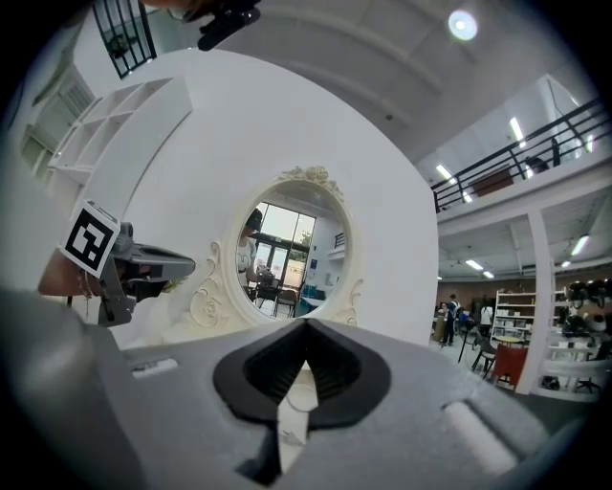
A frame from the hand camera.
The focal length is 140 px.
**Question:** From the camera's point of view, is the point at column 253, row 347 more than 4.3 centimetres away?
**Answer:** yes

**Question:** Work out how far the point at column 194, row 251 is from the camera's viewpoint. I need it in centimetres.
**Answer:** around 45.1 centimetres

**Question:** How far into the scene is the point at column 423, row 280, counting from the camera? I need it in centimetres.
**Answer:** around 75.9 centimetres

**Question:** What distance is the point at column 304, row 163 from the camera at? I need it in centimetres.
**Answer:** around 63.1 centimetres

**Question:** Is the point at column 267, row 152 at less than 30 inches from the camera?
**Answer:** yes

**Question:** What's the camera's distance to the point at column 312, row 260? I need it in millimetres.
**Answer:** around 629 millimetres

